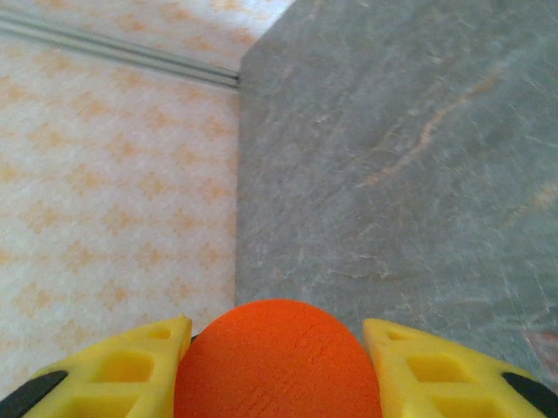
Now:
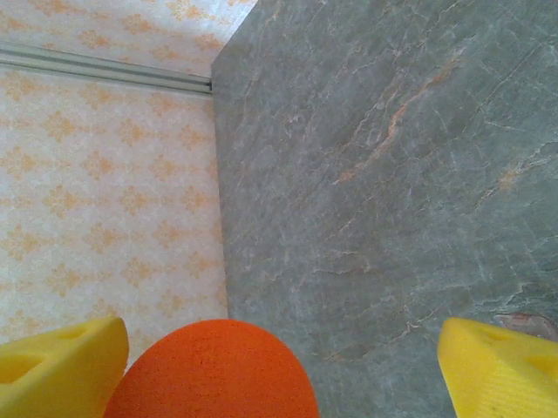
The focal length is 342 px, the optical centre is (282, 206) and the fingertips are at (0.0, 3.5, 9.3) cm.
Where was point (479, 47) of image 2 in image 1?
[527, 60]
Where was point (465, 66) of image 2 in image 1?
[509, 79]
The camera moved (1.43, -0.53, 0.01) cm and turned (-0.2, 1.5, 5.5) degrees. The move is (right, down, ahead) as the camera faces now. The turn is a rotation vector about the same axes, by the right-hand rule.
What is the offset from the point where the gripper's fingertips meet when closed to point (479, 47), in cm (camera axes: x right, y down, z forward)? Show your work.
Match in image 1: (527, 60)
Lens distortion: small
Corrected for the turn = (527, 60) rotated by (0.2, -1.5, -5.5) degrees = (499, 39)
Shift in x = 499 - 479 = 20 px
Pixels from centre = 499 - 282 = 217 px
Depth = (focal length * move right - pixels from centre * move ahead) / shift = (342 * 1.43 - 217 * 0.01) / 20 = (489.06 - 2.17) / 20 = 486.89 / 20 = 24.3 cm
Right of the camera ≈ 14.2 cm
Down from the camera ≈ -11.5 cm
Offset = (right, down, depth) - fingertips = (14.2, -11.5, 24.3) - (0.0, 3.5, 9.3) = (14.2, -15.0, 15.0) cm
Would the fingertips close on that exact spot? no
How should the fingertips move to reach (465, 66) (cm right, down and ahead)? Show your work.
Match in image 1: (509, 79)
Lens distortion: small
Corrected for the turn = (509, 79) rotated by (0.2, -1.5, -5.5) degrees = (484, 59)
Shift in x = 484 - 465 = 19 px
Pixels from centre = 484 - 282 = 202 px
Depth = (focal length * move right - pixels from centre * move ahead) / shift = (342 * 1.43 - 202 * 0.01) / 19 = (489.06 - 2.02) / 19 = 487.04 / 19 = 25.6 cm
Right of the camera ≈ 13.8 cm
Down from the camera ≈ -10.6 cm
Offset = (right, down, depth) - fingertips = (13.8, -10.6, 25.6) - (0.0, 3.5, 9.3) = (13.8, -14.1, 16.3) cm
Would the fingertips close on that exact spot? no
